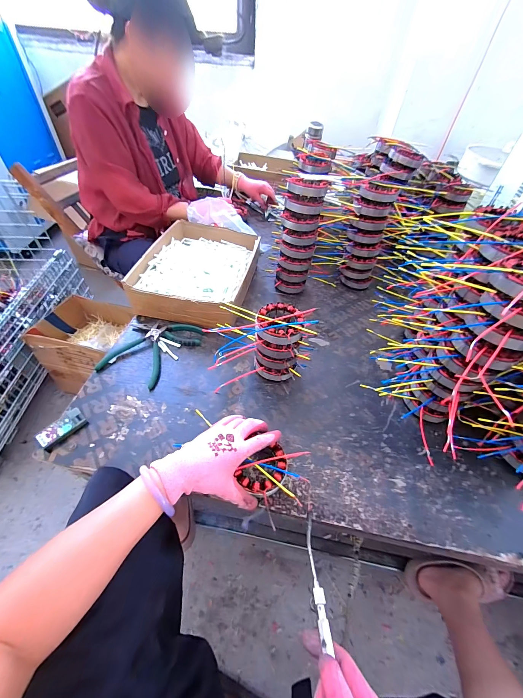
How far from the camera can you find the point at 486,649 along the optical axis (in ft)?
1.524

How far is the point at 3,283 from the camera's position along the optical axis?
3.948 ft

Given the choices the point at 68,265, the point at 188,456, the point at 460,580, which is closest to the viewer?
the point at 188,456

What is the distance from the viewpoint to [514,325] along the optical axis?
345mm

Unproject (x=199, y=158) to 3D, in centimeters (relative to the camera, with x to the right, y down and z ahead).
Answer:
(-22.8, -69.8, 99.7)

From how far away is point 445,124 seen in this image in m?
1.176

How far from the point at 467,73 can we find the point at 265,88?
0.970 m

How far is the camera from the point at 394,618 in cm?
72.4

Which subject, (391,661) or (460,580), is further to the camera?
(391,661)

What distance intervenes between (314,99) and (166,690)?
227.5 cm

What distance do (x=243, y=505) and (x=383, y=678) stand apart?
719mm

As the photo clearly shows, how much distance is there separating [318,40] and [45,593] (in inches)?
87.66

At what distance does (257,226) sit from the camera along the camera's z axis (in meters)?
0.978

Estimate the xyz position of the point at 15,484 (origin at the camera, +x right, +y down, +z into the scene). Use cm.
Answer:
(-81.8, 45.0, 90.4)

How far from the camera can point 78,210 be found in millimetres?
1001

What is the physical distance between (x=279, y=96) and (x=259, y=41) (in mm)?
239

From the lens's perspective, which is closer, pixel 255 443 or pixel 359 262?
pixel 255 443

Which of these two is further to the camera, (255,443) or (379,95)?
(379,95)

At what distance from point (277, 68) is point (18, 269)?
1.660 metres

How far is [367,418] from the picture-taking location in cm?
50.6

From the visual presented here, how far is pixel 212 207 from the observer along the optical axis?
2.478ft

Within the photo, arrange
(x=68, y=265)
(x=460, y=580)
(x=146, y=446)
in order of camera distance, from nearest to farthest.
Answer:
(x=146, y=446), (x=460, y=580), (x=68, y=265)

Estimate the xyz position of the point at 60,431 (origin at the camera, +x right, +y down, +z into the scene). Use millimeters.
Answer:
(-322, 131, 435)
